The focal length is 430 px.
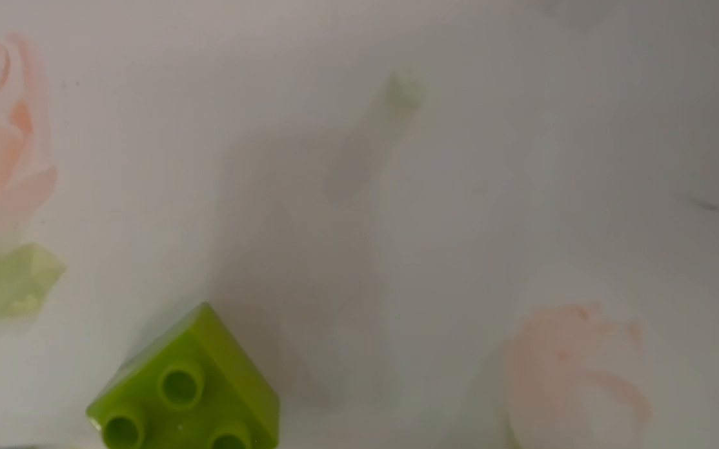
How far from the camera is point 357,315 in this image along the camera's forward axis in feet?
0.37

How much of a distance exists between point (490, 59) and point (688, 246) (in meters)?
0.06

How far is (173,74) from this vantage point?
0.10m

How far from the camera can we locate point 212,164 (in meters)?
0.10

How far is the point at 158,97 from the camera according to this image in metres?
0.10

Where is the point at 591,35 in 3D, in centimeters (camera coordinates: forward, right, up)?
(11.4, 4.8, 3.8)

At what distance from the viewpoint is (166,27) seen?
96mm

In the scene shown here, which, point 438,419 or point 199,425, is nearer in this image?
point 199,425

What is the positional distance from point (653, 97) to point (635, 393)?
6.6 centimetres

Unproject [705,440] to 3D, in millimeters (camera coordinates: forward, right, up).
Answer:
(132, 82, -50)

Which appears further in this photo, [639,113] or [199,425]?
[639,113]

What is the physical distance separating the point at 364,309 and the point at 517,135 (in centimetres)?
5.2

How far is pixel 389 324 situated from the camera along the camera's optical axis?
0.11 m

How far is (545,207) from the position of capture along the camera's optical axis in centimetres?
11.7

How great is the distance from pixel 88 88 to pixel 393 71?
0.07m

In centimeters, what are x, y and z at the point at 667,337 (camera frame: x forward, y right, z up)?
(12.6, 7.1, -2.6)

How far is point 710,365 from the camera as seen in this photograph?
12.9cm

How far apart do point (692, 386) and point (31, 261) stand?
168 millimetres

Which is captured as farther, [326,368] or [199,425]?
[326,368]

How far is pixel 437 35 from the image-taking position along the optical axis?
10.8cm

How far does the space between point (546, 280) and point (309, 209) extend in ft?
0.19
